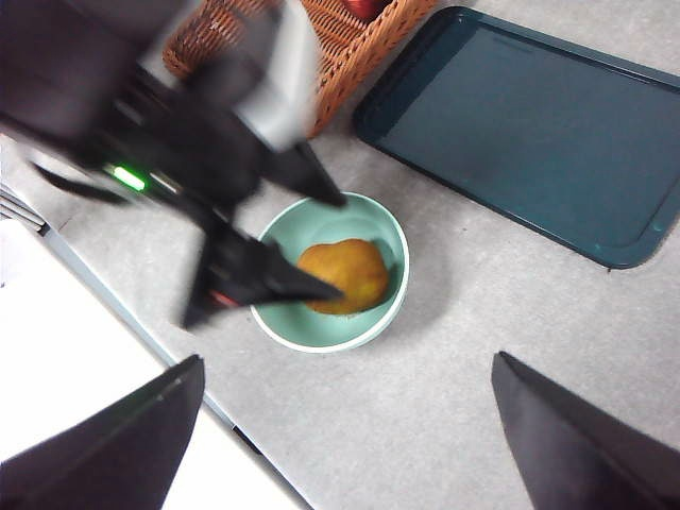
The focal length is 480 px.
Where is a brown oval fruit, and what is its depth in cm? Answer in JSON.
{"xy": [342, 275], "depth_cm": 33.4}
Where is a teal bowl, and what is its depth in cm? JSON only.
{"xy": [278, 325], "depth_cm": 34.3}
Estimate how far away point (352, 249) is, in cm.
34.3
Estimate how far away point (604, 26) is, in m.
0.414
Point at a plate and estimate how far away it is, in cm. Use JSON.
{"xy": [532, 128], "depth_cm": 39.1}
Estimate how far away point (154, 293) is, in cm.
43.2
